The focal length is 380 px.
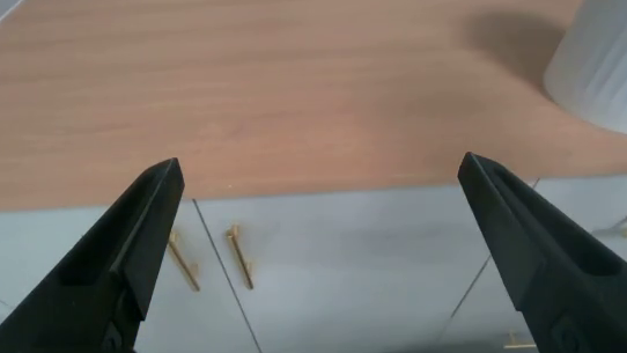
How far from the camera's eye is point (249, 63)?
1.872 feet

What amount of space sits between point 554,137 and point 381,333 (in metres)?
0.633

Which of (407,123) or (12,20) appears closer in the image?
(407,123)

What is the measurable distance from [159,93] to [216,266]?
0.268 meters

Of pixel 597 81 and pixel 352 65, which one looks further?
pixel 352 65

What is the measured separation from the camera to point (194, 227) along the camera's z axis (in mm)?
469

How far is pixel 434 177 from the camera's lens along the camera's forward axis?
40.9cm

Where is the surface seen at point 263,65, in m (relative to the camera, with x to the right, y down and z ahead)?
(-0.075, -0.166, 0.565)

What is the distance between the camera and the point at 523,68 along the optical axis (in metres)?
0.554

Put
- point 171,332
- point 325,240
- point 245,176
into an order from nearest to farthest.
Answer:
point 245,176, point 325,240, point 171,332

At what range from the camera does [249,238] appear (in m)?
0.499

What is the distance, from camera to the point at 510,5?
706mm

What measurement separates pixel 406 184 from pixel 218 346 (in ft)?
2.404

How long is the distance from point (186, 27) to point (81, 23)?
0.691ft

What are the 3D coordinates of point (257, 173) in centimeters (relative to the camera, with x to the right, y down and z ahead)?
(-6.1, -0.4, 41.0)

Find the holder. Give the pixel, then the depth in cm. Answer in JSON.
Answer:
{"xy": [614, 48], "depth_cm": 40.4}

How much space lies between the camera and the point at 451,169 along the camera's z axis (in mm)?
414

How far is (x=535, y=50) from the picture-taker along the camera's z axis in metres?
0.590
